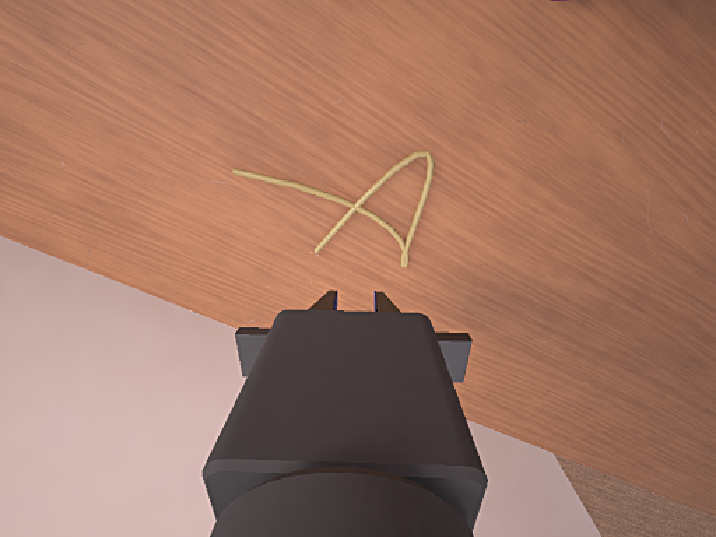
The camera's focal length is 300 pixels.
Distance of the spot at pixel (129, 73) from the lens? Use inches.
9.0 in

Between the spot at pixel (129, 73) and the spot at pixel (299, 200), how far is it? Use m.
0.156 m

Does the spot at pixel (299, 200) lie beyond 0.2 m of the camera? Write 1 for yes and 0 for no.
1

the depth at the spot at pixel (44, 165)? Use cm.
25.8 cm

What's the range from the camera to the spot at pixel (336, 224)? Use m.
0.280 m

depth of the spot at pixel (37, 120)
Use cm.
24.3 cm

